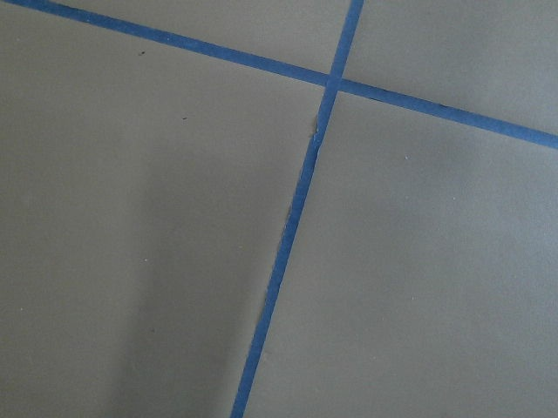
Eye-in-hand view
the point at x=517, y=69 camera distance: 12.8 inches
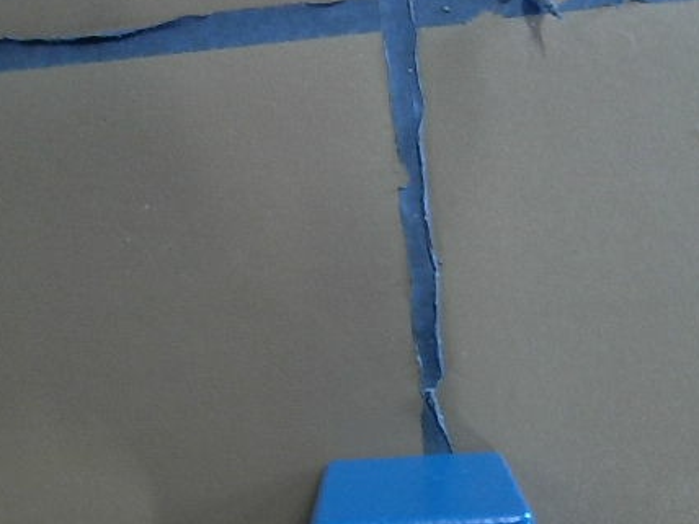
the point at x=409, y=164 camera distance: 8.3 inches
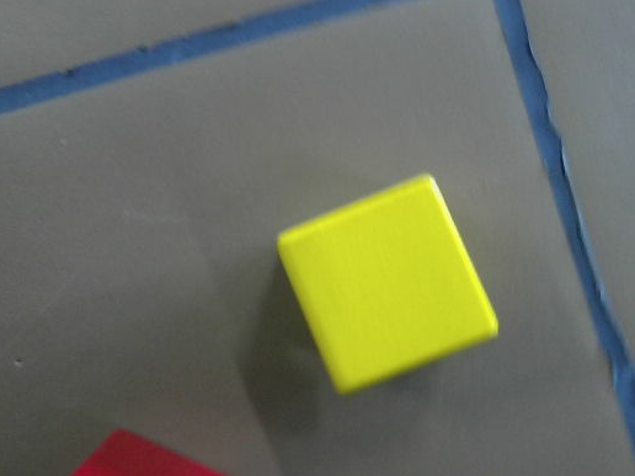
the point at x=369, y=60 camera distance: 8.3 inches
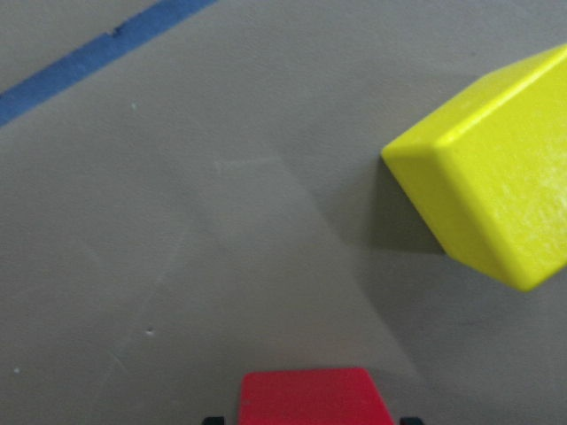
the point at x=60, y=283 camera distance: 6.0 inches
